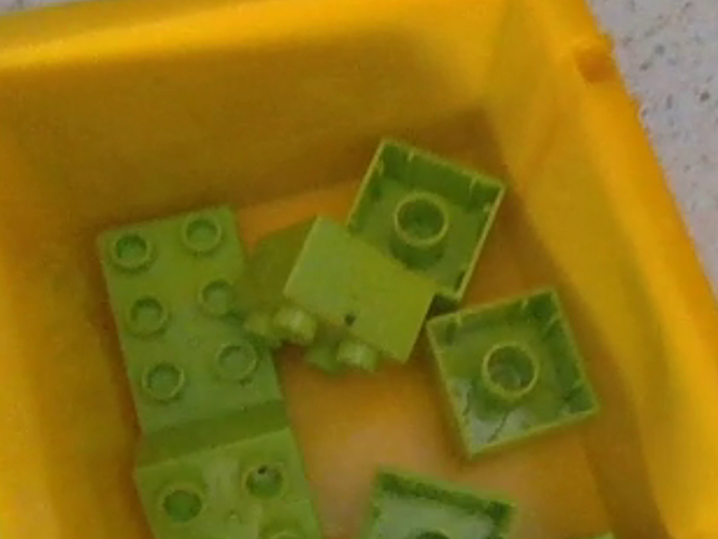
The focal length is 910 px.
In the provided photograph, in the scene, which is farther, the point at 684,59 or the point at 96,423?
the point at 684,59

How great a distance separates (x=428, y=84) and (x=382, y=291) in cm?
4.8

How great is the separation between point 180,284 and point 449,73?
0.077 meters

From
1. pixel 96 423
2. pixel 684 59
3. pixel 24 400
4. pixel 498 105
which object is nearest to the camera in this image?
pixel 24 400

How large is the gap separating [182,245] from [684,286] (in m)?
0.116

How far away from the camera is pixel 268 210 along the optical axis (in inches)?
9.24

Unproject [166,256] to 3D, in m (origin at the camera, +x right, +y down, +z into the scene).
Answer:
(-0.043, -0.002, 0.217)

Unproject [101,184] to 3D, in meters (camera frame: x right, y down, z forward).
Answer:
(-0.053, -0.017, 0.204)

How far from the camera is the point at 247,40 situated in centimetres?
17.5

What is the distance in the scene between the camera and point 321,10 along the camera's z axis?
6.84 inches

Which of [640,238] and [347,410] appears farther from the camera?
[347,410]

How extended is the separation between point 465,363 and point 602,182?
0.193 ft

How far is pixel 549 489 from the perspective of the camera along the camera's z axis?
0.212 m

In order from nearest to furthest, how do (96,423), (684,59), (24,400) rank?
(24,400) → (96,423) → (684,59)

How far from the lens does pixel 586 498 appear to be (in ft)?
0.694

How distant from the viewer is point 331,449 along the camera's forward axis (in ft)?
0.707

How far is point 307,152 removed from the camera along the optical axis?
218mm

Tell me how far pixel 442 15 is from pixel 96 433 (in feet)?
0.340

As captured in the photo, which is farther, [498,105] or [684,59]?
[684,59]

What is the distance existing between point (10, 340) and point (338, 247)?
0.068 m

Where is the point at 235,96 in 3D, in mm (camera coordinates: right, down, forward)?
(-23, -34, 189)

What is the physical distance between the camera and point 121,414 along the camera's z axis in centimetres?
19.9

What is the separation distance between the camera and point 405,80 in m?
0.201
